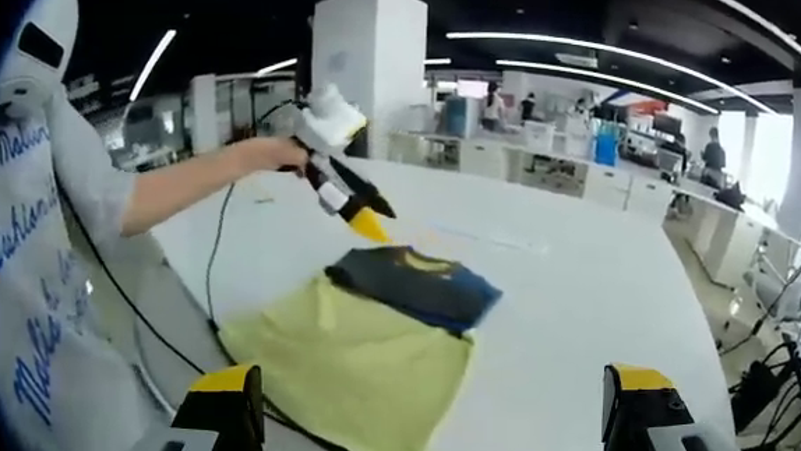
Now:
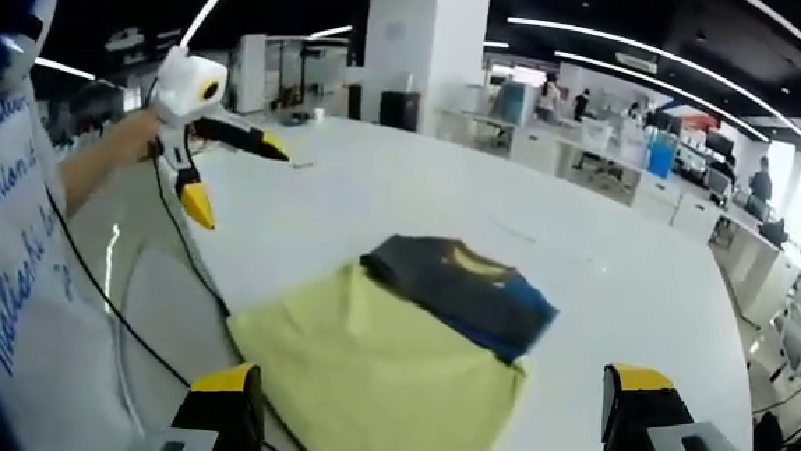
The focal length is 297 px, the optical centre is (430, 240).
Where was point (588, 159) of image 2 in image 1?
[539, 161]
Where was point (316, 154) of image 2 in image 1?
[274, 189]
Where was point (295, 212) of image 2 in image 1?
[263, 241]
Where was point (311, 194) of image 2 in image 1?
[276, 224]
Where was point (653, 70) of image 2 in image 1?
[594, 64]
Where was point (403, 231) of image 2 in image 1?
[360, 245]
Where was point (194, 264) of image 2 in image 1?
[181, 294]
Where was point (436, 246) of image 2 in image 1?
[389, 253]
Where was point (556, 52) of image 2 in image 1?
[497, 61]
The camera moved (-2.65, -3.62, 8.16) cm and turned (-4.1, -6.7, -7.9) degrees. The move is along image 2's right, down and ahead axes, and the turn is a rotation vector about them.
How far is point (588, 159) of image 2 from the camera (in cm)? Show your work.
Same point in image 1: (539, 161)
Lens distortion: too large to triangulate
Estimated depth: about 431.1 cm
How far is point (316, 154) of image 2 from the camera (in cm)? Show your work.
Same point in image 1: (274, 189)
Lens distortion: too large to triangulate
Estimated depth: about 104.5 cm
